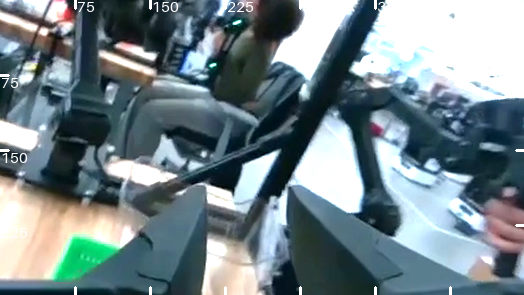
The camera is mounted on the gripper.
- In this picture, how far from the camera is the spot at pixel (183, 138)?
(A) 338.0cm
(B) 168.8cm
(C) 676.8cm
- B
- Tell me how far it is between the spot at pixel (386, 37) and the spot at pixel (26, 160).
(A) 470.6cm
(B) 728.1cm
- A
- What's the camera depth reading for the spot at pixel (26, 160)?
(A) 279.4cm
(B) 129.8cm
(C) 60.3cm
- C
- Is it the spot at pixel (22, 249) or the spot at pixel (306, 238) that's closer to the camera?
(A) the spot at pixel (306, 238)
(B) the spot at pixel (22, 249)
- A
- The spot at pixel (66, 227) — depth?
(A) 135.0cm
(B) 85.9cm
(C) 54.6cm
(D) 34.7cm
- C
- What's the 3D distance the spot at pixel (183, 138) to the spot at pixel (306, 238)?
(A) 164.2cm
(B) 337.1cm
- A
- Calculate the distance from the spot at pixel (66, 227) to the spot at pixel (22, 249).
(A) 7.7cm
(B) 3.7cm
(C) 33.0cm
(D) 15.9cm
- A
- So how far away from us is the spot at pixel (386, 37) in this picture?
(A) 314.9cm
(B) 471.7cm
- B
